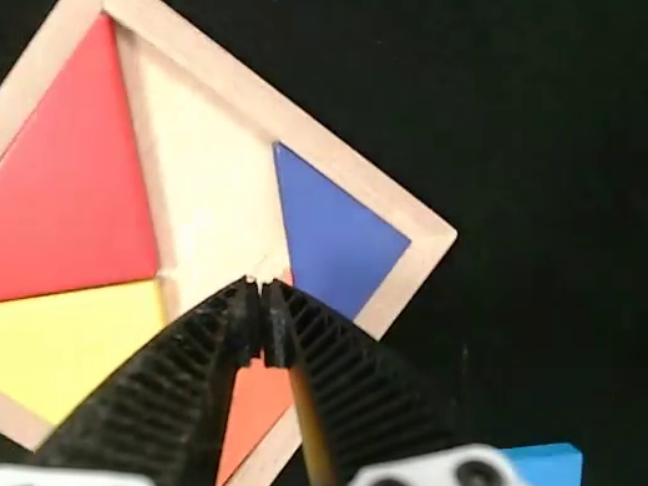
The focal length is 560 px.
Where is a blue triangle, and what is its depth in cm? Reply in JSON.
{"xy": [344, 248], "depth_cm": 16.5}
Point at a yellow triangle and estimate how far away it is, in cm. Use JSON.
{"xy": [45, 348], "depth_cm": 15.9}
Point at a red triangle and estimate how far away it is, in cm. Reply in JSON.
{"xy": [56, 222], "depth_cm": 15.5}
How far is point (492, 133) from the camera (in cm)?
16.8
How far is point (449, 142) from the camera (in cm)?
16.7
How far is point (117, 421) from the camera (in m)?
0.088
